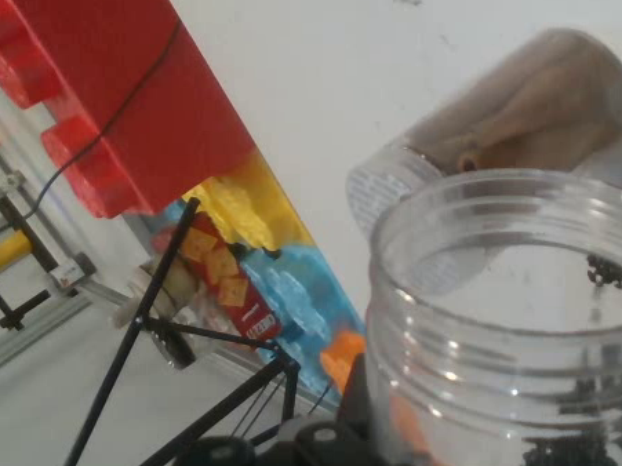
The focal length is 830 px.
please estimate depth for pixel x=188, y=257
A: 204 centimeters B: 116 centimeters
B

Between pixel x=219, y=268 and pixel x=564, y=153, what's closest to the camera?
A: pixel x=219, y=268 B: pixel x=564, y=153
B

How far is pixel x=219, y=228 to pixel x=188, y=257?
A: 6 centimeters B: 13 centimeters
A

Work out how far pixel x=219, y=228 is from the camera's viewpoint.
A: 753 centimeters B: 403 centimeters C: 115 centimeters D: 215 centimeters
C

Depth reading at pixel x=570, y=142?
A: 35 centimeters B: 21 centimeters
A

